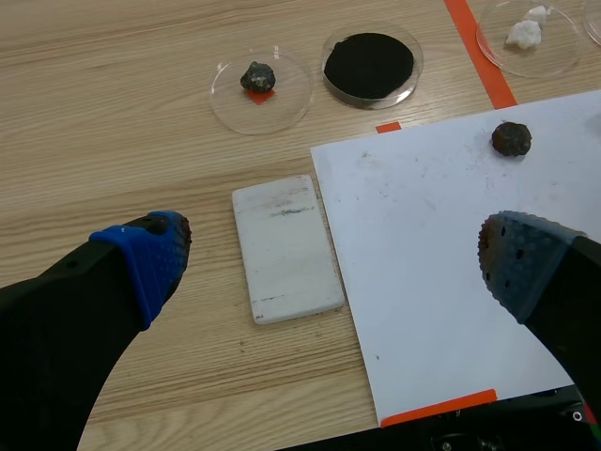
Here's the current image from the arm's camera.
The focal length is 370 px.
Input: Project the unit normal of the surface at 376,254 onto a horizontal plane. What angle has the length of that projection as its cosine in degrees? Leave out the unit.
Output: 90
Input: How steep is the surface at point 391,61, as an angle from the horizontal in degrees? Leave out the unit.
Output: 1
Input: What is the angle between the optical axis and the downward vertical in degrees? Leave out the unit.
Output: 22
